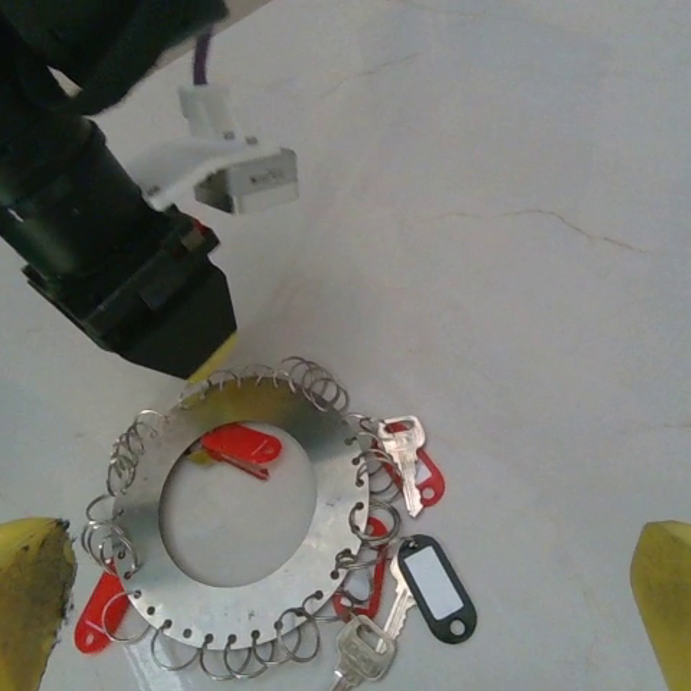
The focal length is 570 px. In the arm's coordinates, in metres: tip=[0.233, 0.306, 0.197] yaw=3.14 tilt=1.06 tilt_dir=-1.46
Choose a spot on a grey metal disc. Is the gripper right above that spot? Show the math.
Grey metal disc: at (199, 611)
Going straight down, the gripper lands at: (430, 652)
Error right in the image ≈ -0.110 m
Error up in the image ≈ 0.019 m
Image right, in the arm's axes = (cos(yaw), sin(yaw)) = (cos(3.14), sin(3.14)) = (-1.000, 0.002)
Image up, in the arm's axes = (-sin(yaw), cos(yaw)) = (-0.002, -1.000)
Move = error right × image right + error up × image up = -0.110 × (-1.000, 0.002) + 0.019 × (-0.002, -1.000) = (0.110, -0.019) m
Goal = tip + move = (0.233, 0.306) + (0.110, -0.019) = (0.343, 0.287) m
Distance to move = √(0.110² + (-0.019)²) = 0.112 m
Lined up (within 0.02 m)? 0.112 ≥ 0.02, so no
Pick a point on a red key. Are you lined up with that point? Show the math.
Red key: at (91, 639)
Going straight down, the gripper lands at: (430, 652)
Error right in the image ≈ -0.166 m
Error up in the image ≈ 0.007 m
Image right, in the arm's axes = (cos(yaw), sin(yaw)) = (cos(3.14), sin(3.14)) = (-1.000, 0.002)
Image up, in the arm's axes = (-sin(yaw), cos(yaw)) = (-0.002, -1.000)
Move = error right × image right + error up × image up = -0.166 × (-1.000, 0.002) + 0.007 × (-0.002, -1.000) = (0.166, -0.007) m
Goal = tip + move = (0.233, 0.306) + (0.166, -0.007) = (0.399, 0.299) m
Distance to move = √(0.166² + (-0.007)²) = 0.166 m
Lined up (within 0.02 m)? 0.166 ≥ 0.02, so no
